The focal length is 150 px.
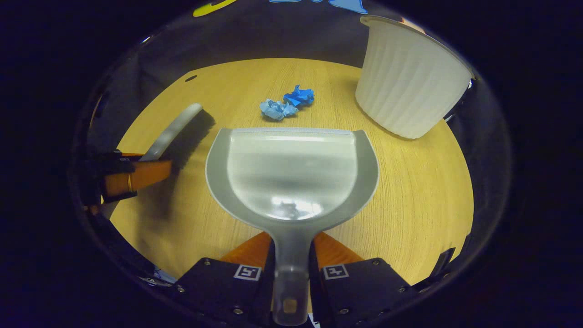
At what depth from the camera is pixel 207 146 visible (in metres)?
0.191

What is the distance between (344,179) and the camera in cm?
16.2

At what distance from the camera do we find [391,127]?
0.199 meters

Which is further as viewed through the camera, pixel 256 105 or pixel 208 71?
pixel 208 71

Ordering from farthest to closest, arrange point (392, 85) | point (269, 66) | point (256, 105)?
point (269, 66), point (256, 105), point (392, 85)

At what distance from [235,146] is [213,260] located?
15.8 centimetres

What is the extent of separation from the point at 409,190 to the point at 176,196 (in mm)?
340

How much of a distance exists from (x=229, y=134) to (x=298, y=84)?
202 mm

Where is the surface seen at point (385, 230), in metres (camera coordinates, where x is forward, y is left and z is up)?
(0.140, -0.117, -0.089)

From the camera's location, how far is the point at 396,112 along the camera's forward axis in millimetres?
169

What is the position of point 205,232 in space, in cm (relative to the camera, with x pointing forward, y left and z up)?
(13.8, 10.7, -9.0)

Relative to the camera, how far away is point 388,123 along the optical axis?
196mm

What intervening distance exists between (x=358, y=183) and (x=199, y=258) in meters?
0.224

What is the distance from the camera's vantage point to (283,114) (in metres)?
0.210

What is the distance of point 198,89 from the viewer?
273 mm

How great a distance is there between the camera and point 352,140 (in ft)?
0.587

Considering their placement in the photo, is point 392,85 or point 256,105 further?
point 256,105

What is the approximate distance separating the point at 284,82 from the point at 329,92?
0.102 meters

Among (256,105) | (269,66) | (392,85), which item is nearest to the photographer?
(392,85)

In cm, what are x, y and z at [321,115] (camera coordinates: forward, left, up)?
(22.2, -4.7, 9.7)

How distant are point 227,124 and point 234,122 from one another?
0.042 feet

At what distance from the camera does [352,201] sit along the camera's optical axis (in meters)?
0.141

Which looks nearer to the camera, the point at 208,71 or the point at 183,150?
the point at 183,150
